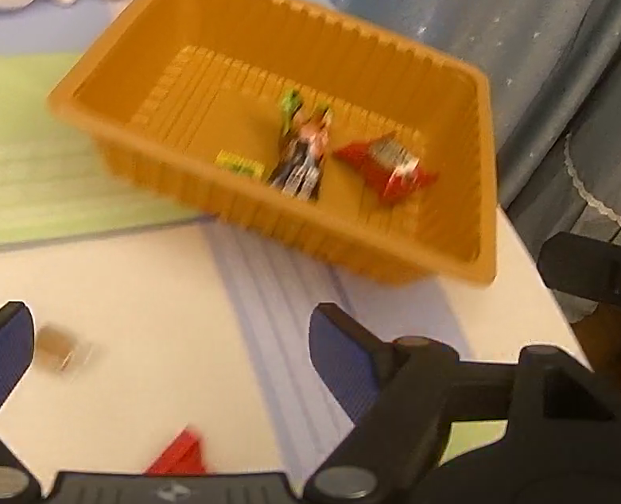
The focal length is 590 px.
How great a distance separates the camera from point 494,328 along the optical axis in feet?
1.320

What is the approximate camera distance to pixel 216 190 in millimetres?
337

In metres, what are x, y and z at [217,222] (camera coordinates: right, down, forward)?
(-0.059, -0.018, 0.376)

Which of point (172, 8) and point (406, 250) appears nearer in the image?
point (406, 250)

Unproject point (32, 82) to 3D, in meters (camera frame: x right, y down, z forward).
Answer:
(-0.202, -0.123, 0.388)

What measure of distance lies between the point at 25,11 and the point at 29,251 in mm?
248

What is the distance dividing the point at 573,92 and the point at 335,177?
1.050m

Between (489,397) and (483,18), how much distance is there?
1.237 metres

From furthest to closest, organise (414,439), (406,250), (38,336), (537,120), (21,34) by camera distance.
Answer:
1. (537,120)
2. (21,34)
3. (406,250)
4. (38,336)
5. (414,439)

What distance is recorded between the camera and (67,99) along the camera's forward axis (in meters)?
0.302

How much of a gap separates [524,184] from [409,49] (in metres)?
1.108

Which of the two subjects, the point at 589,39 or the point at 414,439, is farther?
the point at 589,39

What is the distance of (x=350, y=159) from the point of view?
1.407 ft

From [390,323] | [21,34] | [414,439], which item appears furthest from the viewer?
[21,34]

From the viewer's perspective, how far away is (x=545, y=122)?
52.02 inches

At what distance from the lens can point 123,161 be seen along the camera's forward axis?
34.2cm

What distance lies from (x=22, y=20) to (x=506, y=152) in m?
1.241

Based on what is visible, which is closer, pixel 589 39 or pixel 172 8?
pixel 172 8

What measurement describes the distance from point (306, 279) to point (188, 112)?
6.01 inches

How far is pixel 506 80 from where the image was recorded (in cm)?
125.8

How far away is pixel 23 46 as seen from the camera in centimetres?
40.6

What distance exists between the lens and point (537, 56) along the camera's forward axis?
3.905 ft

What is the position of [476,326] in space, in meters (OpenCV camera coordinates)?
(0.116, 0.052, 0.398)
